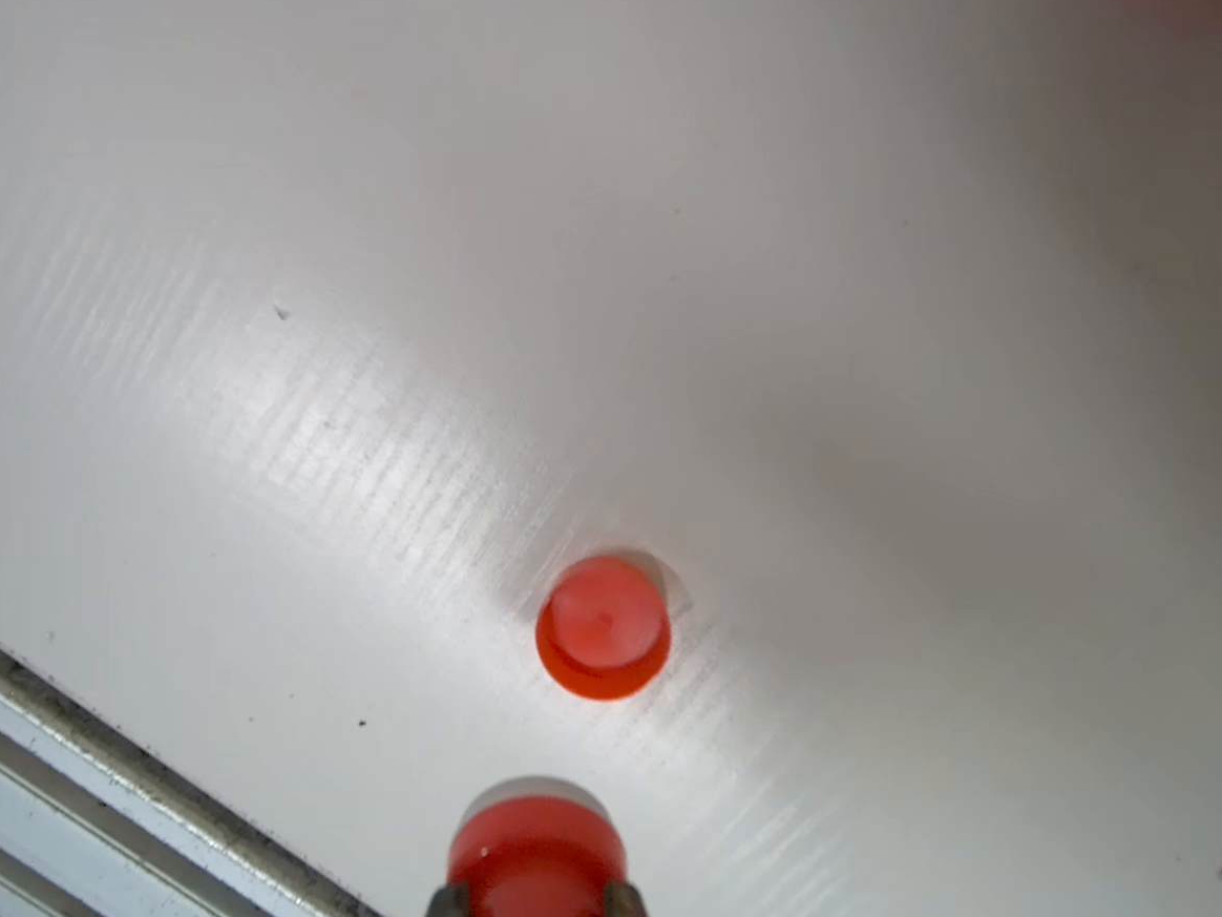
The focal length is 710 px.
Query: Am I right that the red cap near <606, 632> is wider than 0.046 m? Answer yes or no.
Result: no
